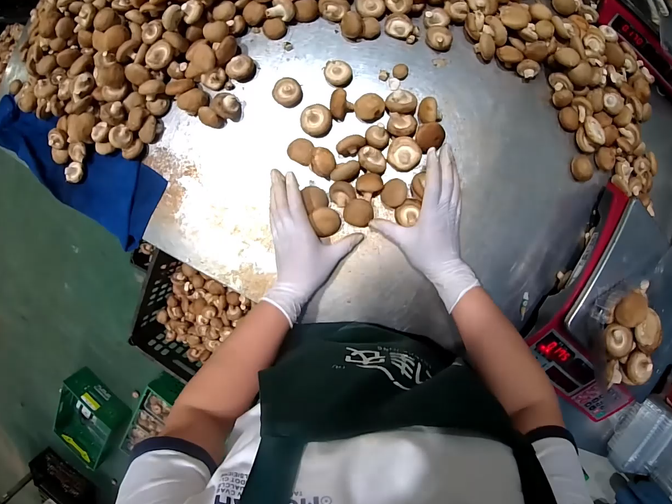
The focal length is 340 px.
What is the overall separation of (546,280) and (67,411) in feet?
7.877

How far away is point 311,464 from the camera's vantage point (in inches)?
7.51

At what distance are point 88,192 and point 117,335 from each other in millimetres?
1243

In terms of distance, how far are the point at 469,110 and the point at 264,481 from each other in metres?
0.504

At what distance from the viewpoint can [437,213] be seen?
0.411m

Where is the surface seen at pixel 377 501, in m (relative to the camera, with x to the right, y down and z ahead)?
(0.029, 0.162, 0.177)

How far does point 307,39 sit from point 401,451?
522 millimetres

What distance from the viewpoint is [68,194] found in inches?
19.32

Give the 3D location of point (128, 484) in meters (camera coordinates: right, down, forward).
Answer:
(-0.169, 0.188, 0.189)

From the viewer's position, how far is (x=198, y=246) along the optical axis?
49.8 cm

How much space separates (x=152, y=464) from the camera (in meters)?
0.206

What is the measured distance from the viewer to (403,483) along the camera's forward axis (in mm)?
184

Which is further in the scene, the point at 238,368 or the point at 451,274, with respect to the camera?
the point at 451,274

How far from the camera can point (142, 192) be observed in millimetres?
486

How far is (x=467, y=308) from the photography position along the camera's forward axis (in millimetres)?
386

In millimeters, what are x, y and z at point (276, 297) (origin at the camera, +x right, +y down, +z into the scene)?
(-76, 58, 427)

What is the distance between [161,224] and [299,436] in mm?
421

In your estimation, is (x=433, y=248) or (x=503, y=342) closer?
(x=503, y=342)

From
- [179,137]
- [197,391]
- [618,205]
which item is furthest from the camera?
[179,137]

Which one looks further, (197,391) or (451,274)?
(451,274)

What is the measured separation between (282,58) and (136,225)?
35.8cm

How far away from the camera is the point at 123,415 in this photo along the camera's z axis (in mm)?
1426

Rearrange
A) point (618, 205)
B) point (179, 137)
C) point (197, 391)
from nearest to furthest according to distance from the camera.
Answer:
point (197, 391)
point (618, 205)
point (179, 137)
